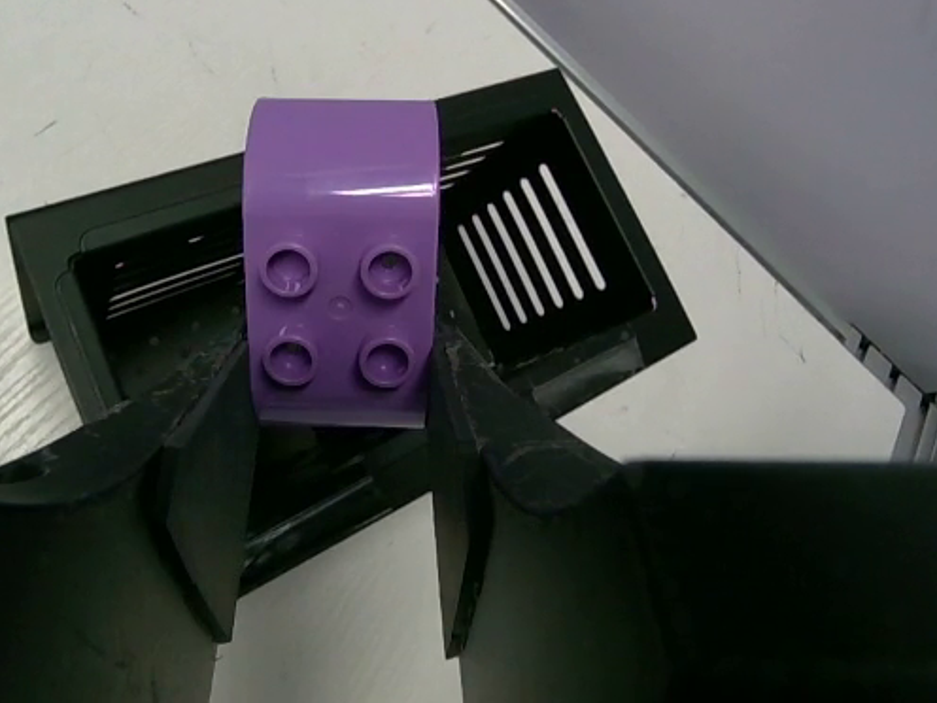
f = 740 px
Is the purple lego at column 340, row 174 at a distance of less than 3 centimetres from the tips of the gripper fingers? Answer in JSON.
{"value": false}
